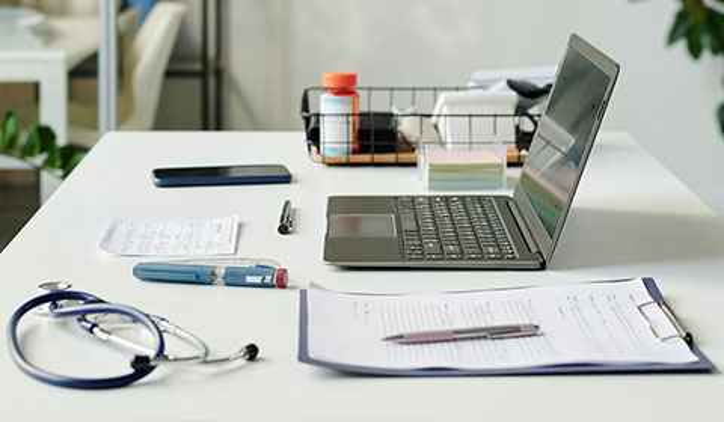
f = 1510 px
- the laptop depth (meters): 1.47
- measured distance the wire mesh basket near (409, 125) to the clipboard near (527, 371) (meters): 0.70
- more distant of the wire mesh basket / the clipboard: wire mesh basket
- line length the printed form near (543, 306) to the laptop near (478, 213) (meters): 0.27
